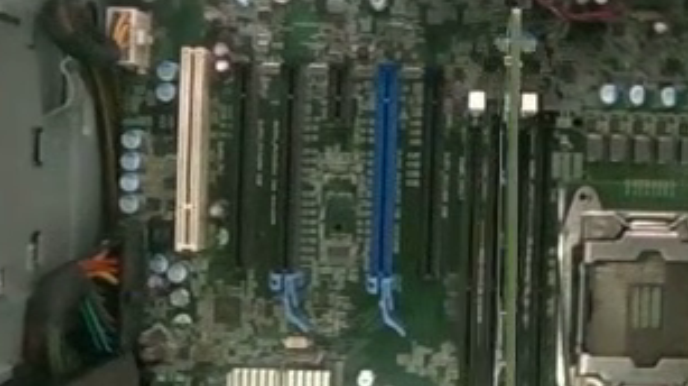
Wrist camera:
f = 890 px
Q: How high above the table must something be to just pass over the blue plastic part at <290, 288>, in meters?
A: 0.016 m
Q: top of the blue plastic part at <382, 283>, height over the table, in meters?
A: 0.016 m
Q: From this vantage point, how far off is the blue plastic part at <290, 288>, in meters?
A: 0.370 m
